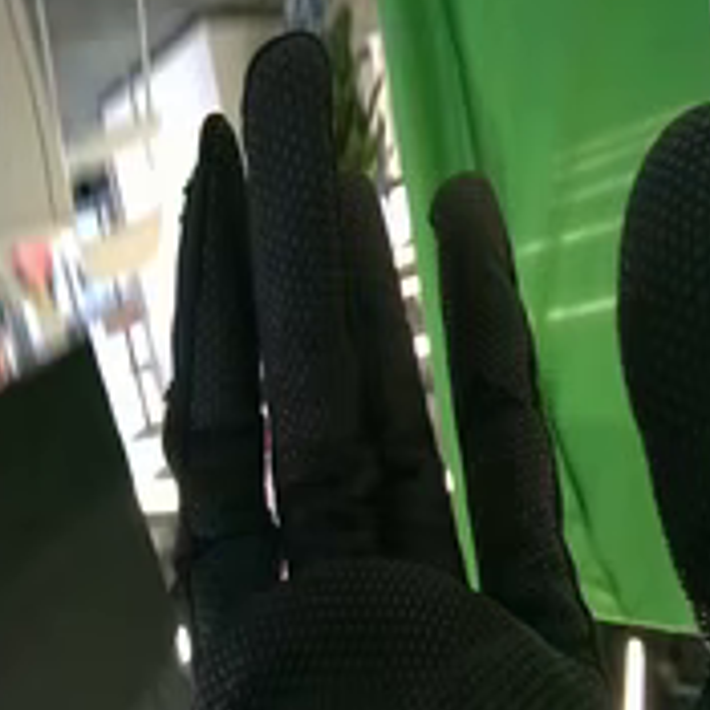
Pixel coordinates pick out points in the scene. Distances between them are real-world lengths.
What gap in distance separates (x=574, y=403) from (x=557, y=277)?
0.646ft

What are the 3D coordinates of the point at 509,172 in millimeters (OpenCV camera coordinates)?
(392, -260, 1136)

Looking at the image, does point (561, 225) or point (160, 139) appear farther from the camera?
point (160, 139)

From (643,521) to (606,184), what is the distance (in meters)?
0.510

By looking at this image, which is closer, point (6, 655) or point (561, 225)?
point (6, 655)

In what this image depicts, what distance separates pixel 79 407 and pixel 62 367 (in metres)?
0.044

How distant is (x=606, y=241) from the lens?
1.034m

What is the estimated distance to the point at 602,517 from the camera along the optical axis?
3.868 ft

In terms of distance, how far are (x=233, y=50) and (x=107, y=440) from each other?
112.03 inches

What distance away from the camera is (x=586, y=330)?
110.6cm

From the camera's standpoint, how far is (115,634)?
0.781m

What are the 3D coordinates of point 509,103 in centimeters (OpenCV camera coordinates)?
(38.1, -34.9, 110.4)

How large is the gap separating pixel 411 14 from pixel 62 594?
1047 mm

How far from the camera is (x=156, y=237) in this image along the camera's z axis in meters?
3.656

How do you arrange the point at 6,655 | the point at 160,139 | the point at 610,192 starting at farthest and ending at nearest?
the point at 160,139, the point at 610,192, the point at 6,655

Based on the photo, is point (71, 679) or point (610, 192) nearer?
point (71, 679)

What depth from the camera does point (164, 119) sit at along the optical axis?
348.1 centimetres

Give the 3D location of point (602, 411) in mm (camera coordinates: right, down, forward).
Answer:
(636, 82, 1127)

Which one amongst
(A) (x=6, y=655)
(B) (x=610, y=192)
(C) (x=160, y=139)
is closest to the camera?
(A) (x=6, y=655)

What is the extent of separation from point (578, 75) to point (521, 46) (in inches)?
5.45

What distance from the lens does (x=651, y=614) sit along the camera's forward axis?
116.2 centimetres

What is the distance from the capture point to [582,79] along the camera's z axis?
99.0 centimetres

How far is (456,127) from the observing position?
4.054ft
